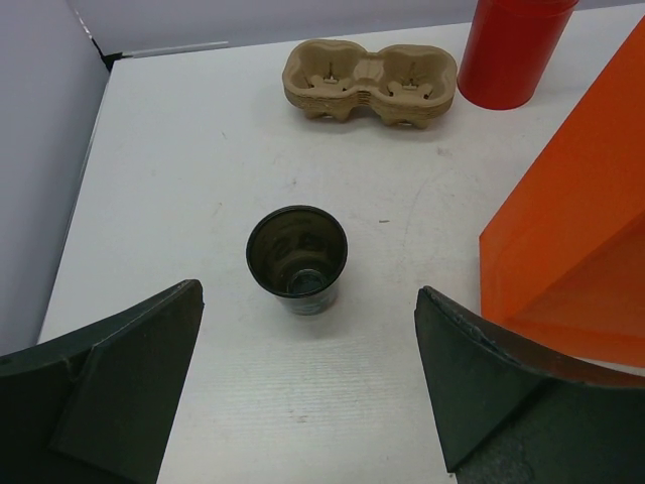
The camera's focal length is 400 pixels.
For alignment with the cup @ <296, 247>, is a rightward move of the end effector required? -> No
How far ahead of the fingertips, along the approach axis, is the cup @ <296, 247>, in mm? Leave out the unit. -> 179
